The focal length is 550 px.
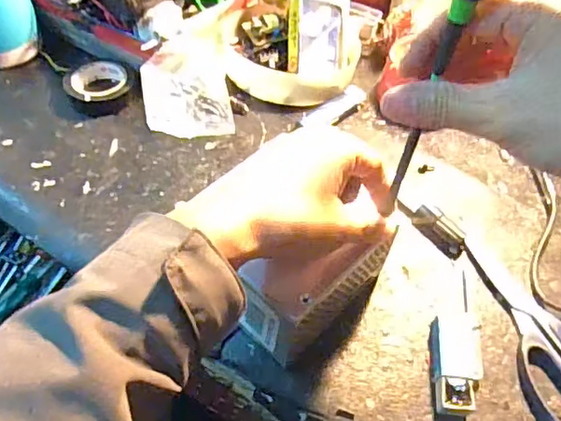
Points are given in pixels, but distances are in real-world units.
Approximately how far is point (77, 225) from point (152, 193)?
0.213 feet

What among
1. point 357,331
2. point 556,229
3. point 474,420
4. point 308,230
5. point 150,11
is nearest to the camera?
point 308,230

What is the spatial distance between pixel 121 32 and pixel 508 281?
40.8 cm

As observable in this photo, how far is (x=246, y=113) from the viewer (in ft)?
1.724

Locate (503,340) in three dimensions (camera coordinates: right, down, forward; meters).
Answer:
(0.163, 0.095, 0.396)

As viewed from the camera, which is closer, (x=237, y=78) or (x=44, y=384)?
(x=44, y=384)

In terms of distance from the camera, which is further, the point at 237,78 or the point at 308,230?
the point at 237,78

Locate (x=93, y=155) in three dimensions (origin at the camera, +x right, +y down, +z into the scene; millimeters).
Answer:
(-164, -48, 487)

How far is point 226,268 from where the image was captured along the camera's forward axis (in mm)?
249

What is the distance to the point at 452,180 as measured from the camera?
0.491 meters

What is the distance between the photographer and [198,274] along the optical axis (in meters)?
0.239

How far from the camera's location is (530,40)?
235mm

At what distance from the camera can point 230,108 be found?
0.521 metres

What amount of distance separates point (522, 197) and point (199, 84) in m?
0.316

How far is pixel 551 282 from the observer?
42.7 cm

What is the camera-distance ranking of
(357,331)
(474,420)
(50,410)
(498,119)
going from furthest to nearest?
(357,331) > (474,420) > (498,119) > (50,410)

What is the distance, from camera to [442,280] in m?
0.427

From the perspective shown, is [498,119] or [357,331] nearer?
[498,119]

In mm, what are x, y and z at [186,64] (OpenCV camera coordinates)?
(-90, -139, 527)

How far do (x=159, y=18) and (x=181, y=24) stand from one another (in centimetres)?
2.5

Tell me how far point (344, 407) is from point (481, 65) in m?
0.231

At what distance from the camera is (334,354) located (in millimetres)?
389

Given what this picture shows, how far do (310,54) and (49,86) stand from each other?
0.255m
